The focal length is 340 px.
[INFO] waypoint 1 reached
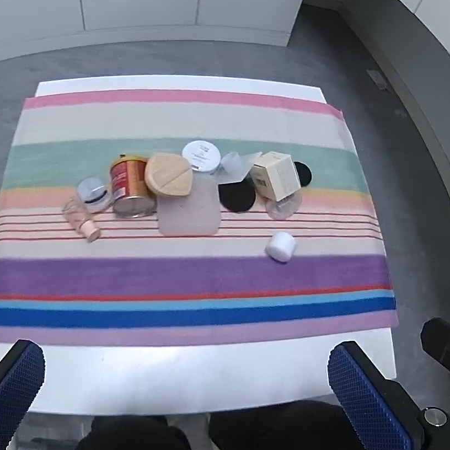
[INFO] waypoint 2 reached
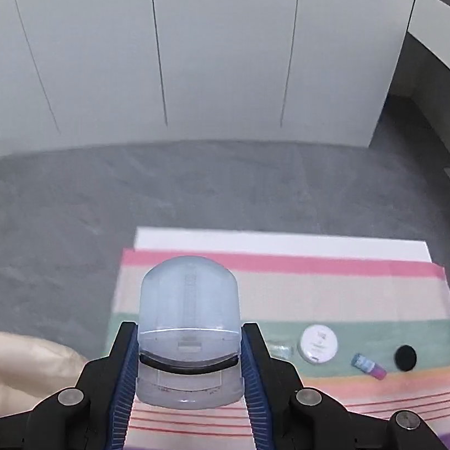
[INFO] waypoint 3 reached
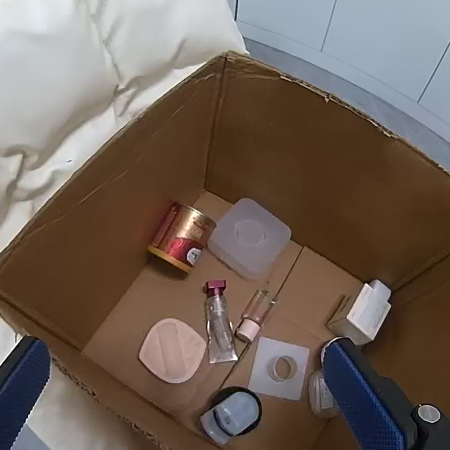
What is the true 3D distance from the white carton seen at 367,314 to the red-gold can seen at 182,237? 227 mm
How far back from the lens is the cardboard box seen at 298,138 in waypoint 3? 309 mm
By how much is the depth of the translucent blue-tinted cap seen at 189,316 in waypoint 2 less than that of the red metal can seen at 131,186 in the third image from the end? 307 mm
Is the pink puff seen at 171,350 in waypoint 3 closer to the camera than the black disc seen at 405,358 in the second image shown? Yes
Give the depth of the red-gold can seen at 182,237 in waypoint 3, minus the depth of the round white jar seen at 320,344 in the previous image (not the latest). -80 mm
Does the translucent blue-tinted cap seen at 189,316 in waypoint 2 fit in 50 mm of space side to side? Yes
